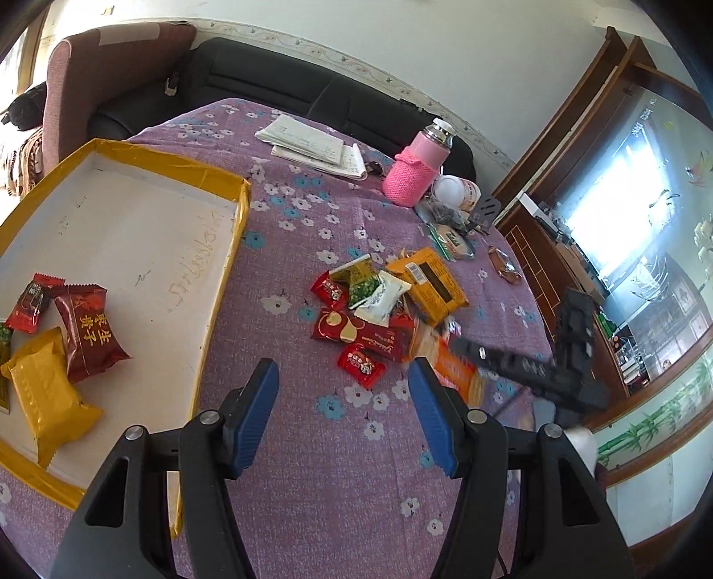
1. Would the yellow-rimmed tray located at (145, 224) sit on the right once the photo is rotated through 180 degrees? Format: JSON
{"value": "yes"}
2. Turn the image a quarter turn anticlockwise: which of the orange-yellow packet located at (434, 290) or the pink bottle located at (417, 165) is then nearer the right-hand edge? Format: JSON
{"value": "the orange-yellow packet"}
